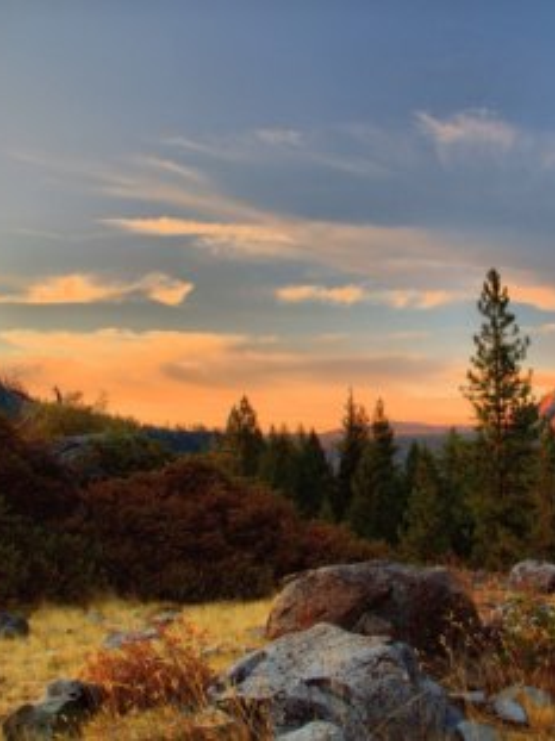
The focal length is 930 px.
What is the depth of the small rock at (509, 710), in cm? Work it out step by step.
Opposite edges: (492, 710), (526, 710)
True span ~ 27.2 cm
Span in pixels = 526 - 492 = 34 px
Depth = focal length * true span / span in pixels = 930 * 27.2 / 34 = 744.0 cm
